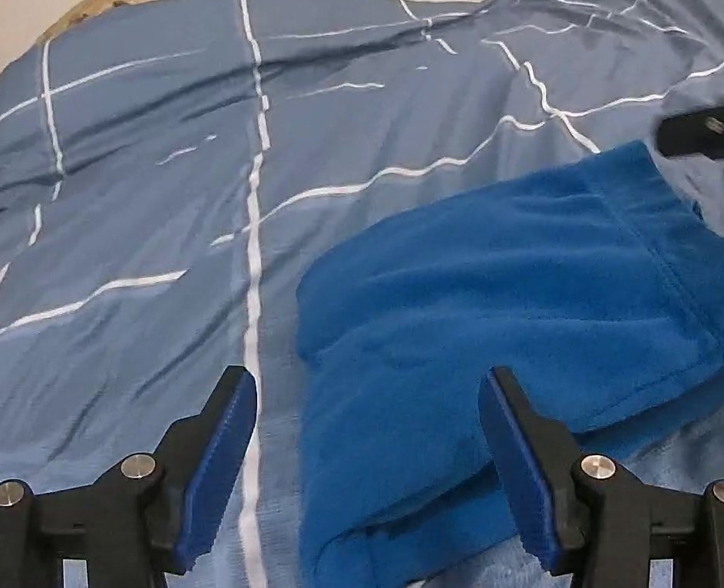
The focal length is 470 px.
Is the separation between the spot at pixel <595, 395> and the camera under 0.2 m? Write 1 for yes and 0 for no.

1

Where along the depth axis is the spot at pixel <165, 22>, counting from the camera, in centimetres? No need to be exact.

roughly 61 cm

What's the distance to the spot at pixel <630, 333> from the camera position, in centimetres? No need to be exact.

roughly 15 cm

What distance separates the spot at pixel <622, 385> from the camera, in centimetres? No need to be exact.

roughly 14 cm

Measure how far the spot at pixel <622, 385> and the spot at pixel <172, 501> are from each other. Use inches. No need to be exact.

roughly 6 in

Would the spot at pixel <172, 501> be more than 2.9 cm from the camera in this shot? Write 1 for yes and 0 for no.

1

